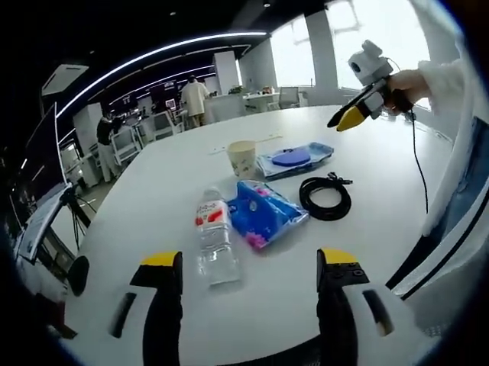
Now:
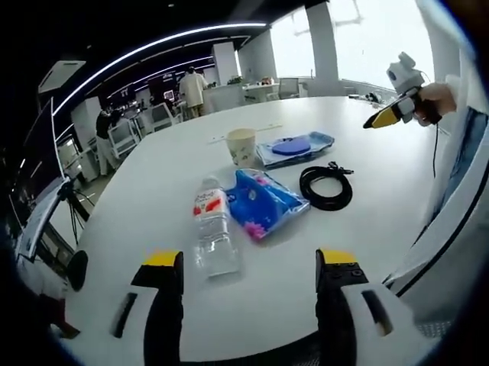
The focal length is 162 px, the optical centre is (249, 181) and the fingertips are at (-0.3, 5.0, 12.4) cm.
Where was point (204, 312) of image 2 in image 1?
[205, 319]
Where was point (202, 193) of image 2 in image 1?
[204, 204]
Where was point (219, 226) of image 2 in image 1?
[221, 236]
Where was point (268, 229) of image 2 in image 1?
[269, 239]
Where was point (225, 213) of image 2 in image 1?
[227, 224]
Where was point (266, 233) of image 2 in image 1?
[266, 243]
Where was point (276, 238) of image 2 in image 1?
[277, 248]
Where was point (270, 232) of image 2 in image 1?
[270, 242]
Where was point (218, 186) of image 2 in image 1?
[219, 197]
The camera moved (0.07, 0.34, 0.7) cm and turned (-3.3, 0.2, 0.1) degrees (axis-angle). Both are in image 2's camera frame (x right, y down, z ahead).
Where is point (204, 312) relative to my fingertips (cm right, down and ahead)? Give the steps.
In image 1: (205, 319)
Lens distortion: too large to triangulate
Estimated depth ~ 14.0 cm
Right of the camera ~ -5.4 cm
Down from the camera ~ 15.7 cm
From the fingertips = (right, down, depth) - fingertips = (-5.4, 15.7, 14.0) - (-0.3, 5.0, 12.4) = (-5.1, 10.7, 1.6) cm
Between the fingers? no
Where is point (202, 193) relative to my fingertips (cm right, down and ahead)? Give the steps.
In image 1: (204, 204)
Lens distortion: small
Corrected for the turn = (204, 204) rotated by (3.3, -0.2, -0.1) degrees = (204, 195)
Parallax in x = 204 - 202 = 2 px, too small to triangulate
Estimated depth ~ 23.6 cm
Right of the camera ~ -7.0 cm
Down from the camera ~ 1.8 cm
From the fingertips = (right, down, depth) - fingertips = (-7.0, 1.8, 23.6) - (-0.3, 5.0, 12.4) = (-6.7, -3.2, 11.2) cm
Between the fingers? no
